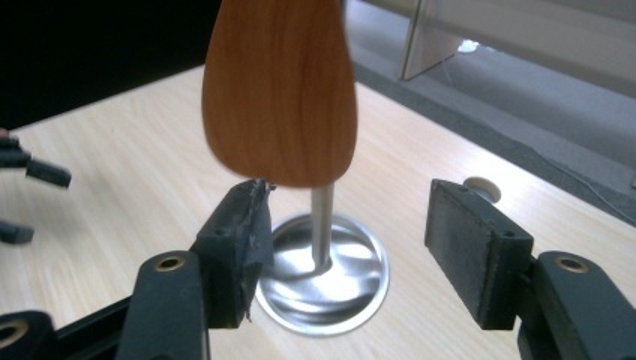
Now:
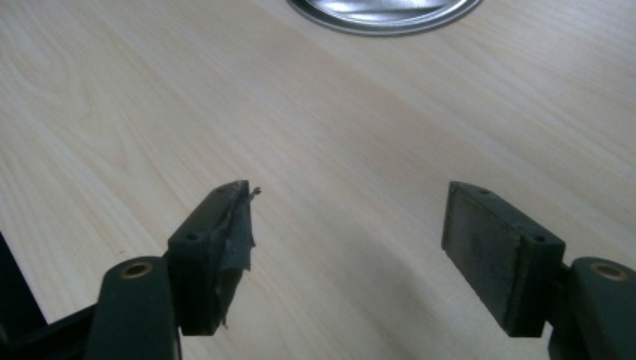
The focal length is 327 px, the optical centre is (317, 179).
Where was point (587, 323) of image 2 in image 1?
on the gripper
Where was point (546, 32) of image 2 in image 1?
[416, 335]
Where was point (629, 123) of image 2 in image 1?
out of view
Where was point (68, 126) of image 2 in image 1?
out of view
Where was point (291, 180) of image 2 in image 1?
out of view
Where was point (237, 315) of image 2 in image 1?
out of view
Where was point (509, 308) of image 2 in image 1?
on the gripper
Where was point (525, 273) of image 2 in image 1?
on the gripper
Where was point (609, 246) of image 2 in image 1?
out of view
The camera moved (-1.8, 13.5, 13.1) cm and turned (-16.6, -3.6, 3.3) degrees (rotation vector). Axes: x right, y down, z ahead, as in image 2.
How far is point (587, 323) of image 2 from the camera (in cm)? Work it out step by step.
In image 1: it moves with the camera, so can't triangulate
Depth ≈ 5.3 cm
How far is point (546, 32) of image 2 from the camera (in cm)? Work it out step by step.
In image 1: (416, 335)
Lens distortion: small
Without the rotation = (416, 335) rotated by (16.6, 3.6, -3.3) degrees = (435, 226)
Shift in y = 226 - 32 = 194 px
Pixels from centre = 226 - 179 = 47 px
Depth = (focal length × move down - pixels from centre × move ahead) / shift = (327 × 13.5 - 47 × 13.1) / 194 = (4414.5 - 615.7) / 194 = 3798.8 / 194 = 19.6 cm
